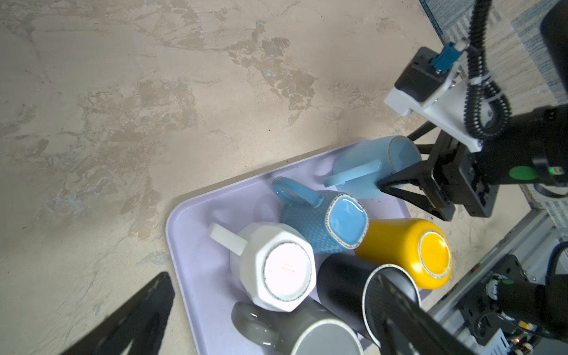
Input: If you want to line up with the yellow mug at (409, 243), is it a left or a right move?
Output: Right.
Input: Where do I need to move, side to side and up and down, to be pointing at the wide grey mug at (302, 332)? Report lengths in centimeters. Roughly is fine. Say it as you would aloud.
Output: Two centimetres right, then nine centimetres down.
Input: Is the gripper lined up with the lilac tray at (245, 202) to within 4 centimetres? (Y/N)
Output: N.
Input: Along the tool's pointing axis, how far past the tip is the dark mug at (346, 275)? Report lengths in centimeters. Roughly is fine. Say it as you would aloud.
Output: Ten centimetres.
